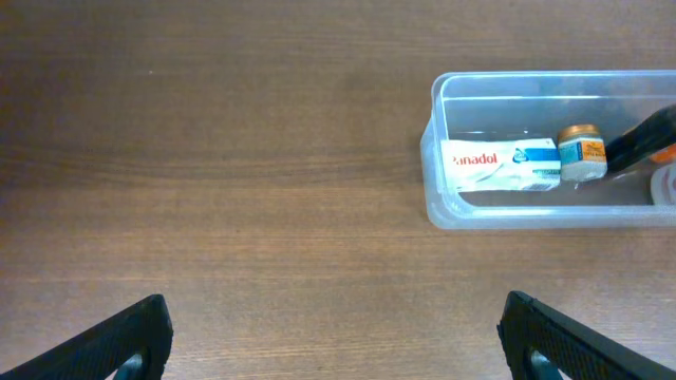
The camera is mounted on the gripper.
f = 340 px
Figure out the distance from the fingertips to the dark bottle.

37.4 centimeters

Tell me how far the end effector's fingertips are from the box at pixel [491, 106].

31.9 centimeters

